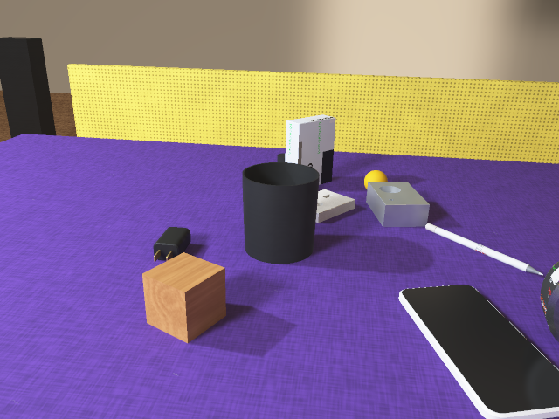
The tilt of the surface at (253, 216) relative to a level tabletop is 88°.
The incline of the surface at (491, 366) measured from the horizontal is 0°.
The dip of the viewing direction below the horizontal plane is 22°.
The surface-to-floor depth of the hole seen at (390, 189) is 8 mm.
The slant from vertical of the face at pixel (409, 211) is 0°.
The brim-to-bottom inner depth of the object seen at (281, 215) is 79 mm.
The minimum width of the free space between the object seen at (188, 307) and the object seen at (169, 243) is 59 mm.
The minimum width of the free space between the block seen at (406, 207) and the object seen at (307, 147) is 87 mm.
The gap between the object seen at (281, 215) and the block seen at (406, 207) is 101 mm.
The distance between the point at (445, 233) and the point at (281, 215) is 209 mm.
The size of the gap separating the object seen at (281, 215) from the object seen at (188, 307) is 94 mm.
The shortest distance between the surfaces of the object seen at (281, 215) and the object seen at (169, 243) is 59 mm.
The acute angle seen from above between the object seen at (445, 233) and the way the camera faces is 36°.
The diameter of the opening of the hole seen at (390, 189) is 27 mm.
